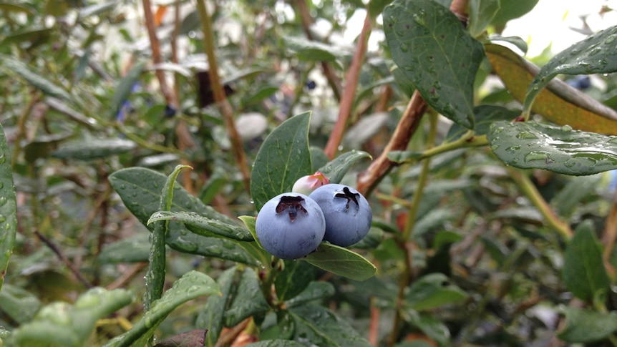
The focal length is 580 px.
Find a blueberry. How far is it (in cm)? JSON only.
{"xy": [290, 225], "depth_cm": 12.6}
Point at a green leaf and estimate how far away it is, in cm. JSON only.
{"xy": [177, 233], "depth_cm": 15.2}
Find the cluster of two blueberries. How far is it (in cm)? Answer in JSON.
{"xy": [312, 217], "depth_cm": 12.8}
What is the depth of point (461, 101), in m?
0.168
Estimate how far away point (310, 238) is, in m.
0.128
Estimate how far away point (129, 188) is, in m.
0.159
